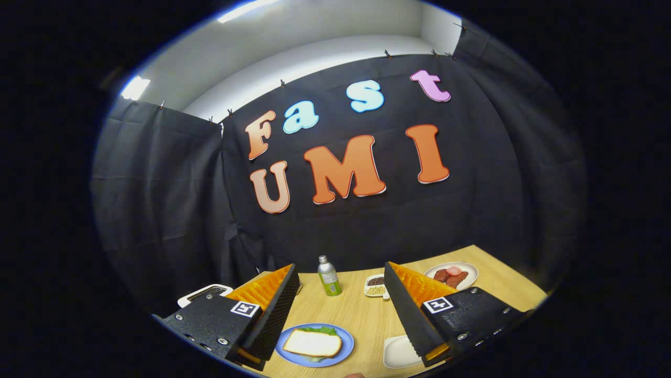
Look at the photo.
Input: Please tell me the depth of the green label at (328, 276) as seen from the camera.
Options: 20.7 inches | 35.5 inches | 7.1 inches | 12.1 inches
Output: 20.7 inches
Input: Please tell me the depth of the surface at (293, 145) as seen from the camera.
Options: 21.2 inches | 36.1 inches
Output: 36.1 inches
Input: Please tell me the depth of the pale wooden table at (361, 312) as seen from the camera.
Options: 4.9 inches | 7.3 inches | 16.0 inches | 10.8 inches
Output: 16.0 inches
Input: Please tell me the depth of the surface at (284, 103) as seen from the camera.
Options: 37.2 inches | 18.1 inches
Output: 37.2 inches
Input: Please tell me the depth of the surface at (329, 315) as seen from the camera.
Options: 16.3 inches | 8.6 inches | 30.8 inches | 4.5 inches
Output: 16.3 inches
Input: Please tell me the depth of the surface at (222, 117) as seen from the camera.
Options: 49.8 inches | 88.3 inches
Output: 49.8 inches
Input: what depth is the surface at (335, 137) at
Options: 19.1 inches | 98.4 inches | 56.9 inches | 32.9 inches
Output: 32.9 inches
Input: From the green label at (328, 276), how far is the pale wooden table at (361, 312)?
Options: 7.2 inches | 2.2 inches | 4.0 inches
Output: 7.2 inches
